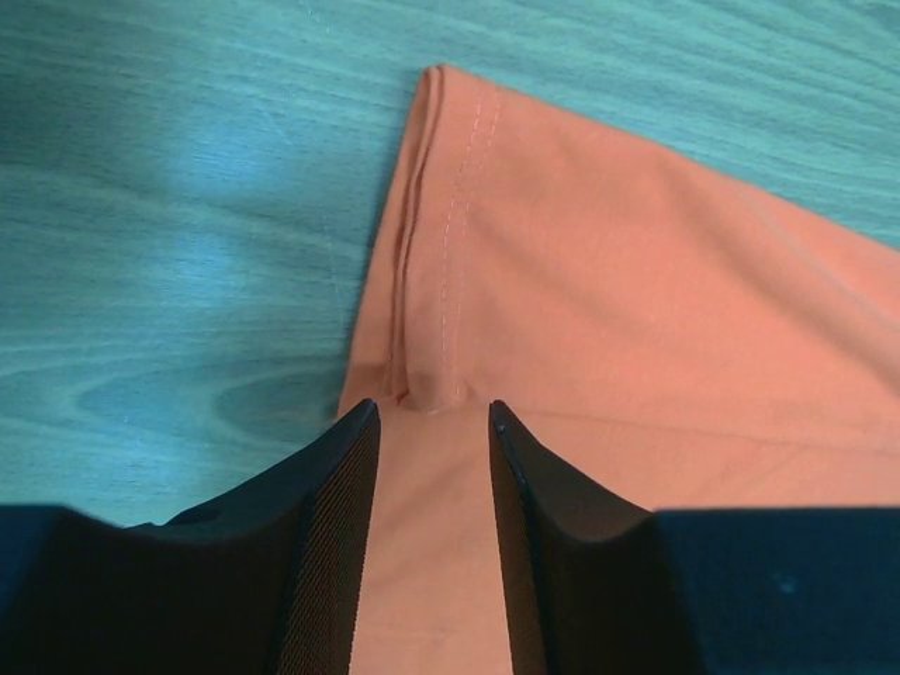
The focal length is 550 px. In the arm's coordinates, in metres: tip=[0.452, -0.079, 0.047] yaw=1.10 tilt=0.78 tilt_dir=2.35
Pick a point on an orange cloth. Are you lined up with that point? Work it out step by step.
Orange cloth: pixel (685, 331)
Going straight down, the gripper lands at: (410, 382)
Offset right in the picture ≈ 0.104 m
Offset up in the picture ≈ 0.011 m
Picture right, in the arm's axes = (cos(yaw), sin(yaw)) = (cos(1.10), sin(1.10)) = (0.454, 0.891)
Picture up, in the arm's axes = (-sin(yaw), cos(yaw)) = (-0.891, 0.454)
Move = offset right · picture right + offset up · picture up = 0.104 · (0.454, 0.891) + 0.011 · (-0.891, 0.454) = (0.037, 0.098) m
Target = tip + move = (0.452, -0.079) + (0.037, 0.098) = (0.489, 0.019) m
Length of the move = √(0.037² + 0.098²) = 0.105 m
Lined up (within 0.02 m)? 0.105 ≥ 0.02, so no
